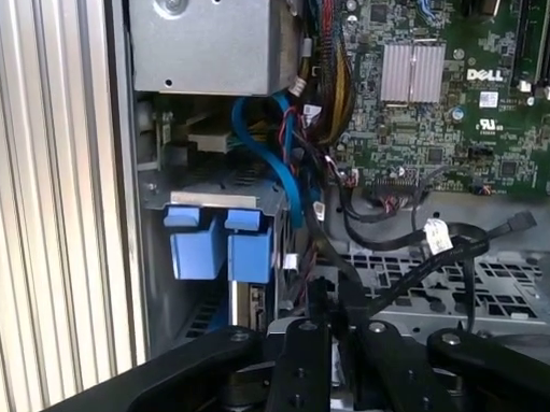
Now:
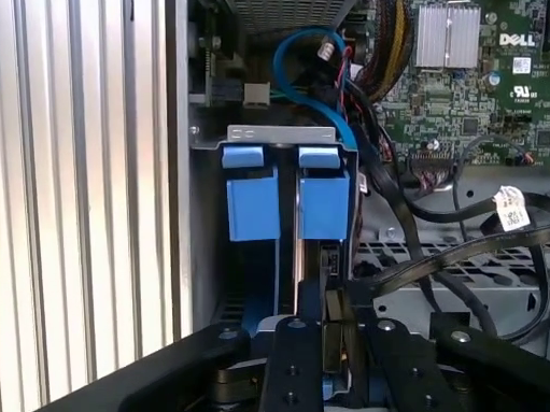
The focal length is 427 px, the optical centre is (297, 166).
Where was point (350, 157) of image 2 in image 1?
[270, 219]
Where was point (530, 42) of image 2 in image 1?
[498, 77]
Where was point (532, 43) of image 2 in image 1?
[500, 78]
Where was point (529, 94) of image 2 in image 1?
[494, 126]
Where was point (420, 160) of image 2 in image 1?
[384, 186]
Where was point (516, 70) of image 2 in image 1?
[482, 104]
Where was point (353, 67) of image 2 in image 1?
[313, 109]
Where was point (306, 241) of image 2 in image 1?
[237, 281]
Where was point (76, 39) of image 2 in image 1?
[87, 66]
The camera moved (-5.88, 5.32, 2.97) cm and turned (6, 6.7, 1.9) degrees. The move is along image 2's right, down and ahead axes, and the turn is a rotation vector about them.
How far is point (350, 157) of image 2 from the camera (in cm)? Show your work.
Match in image 1: (270, 219)
Lens distortion: small
Without the rotation = (270, 219) rotated by (-6, -6.7, -1.9) degrees = (221, 268)
Shift in x = 221 - 350 = -129 px
Pixels from centre = 221 - 297 = -76 px
Depth = (focal length * move right - pixels from centre * move ahead) / shift = (427 * (-5.88) - (-76) * 2.97) / (-129) = (-2510.76 - (-225.72)) / (-129) = -2285.04 / (-129) = 17.7 cm
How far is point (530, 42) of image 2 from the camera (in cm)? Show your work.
Match in image 1: (498, 77)
Lens distortion: small
Without the rotation = (498, 77) rotated by (-6, -6.7, -1.9) degrees = (435, 120)
Shift in x = 435 - 530 = -95 px
Pixels from centre = 435 - 297 = 138 px
Depth = (focal length * move right - pixels from centre * move ahead) / shift = (427 * (-5.88) - 138 * 2.97) / (-95) = (-2510.76 - 409.86) / (-95) = -2920.62 / (-95) = 30.7 cm
